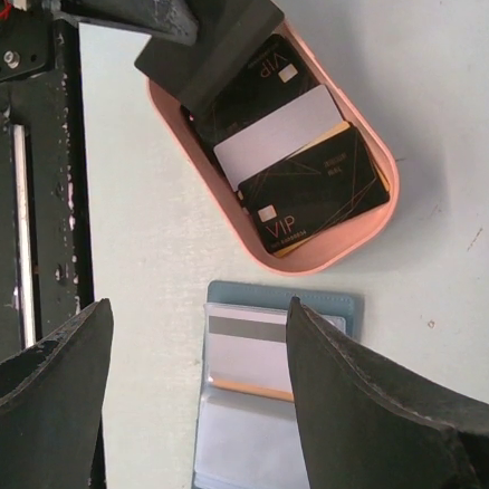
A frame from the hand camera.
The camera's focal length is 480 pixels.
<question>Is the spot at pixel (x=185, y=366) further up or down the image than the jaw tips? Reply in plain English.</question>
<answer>In the image, the spot at pixel (x=185, y=366) appears further down.</answer>
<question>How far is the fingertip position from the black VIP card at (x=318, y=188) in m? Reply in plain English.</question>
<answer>Estimated at 0.193 m.</answer>
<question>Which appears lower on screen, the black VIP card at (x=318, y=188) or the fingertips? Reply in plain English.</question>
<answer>In the photo, the fingertips appear lower than the black VIP card at (x=318, y=188).</answer>
